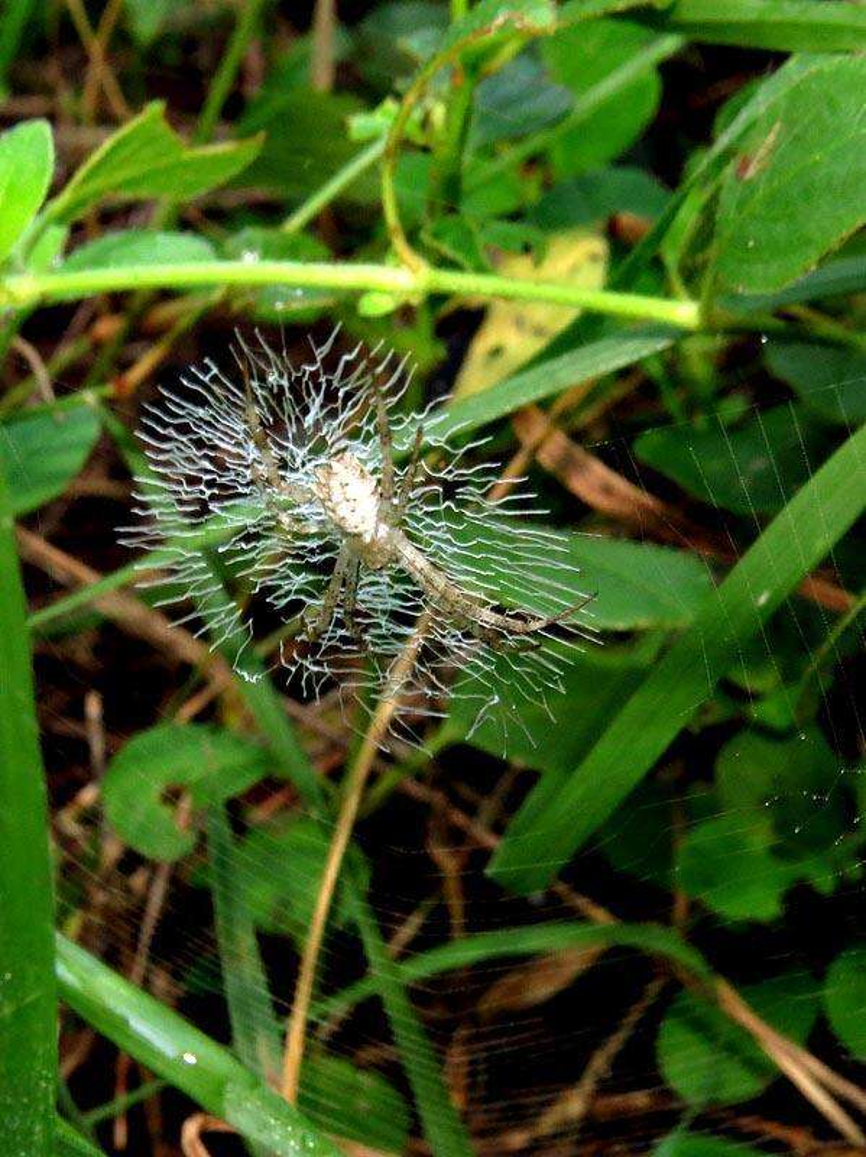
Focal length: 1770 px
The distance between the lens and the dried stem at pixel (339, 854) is 105 millimetres.
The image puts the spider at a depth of 92 millimetres.
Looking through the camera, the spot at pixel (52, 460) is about 108 millimetres away.
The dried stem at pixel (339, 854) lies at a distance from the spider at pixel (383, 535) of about 22 millimetres.
